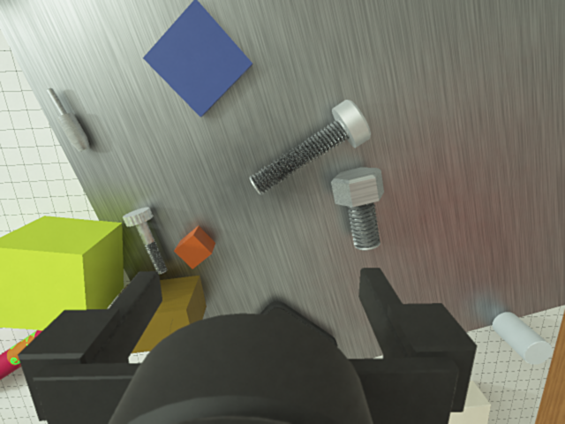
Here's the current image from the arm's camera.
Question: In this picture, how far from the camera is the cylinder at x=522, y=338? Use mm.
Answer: The cylinder at x=522, y=338 sits about 262 mm away.

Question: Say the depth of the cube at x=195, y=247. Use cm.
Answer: Roughly 23.6 cm from the viewpoint.

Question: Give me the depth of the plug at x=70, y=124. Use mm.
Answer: Maybe 215 mm.

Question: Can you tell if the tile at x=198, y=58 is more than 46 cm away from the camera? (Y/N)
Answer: N

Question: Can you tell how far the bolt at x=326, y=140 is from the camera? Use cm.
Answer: Roughly 21.5 cm from the viewpoint.

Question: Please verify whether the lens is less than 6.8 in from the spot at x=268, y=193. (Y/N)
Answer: N

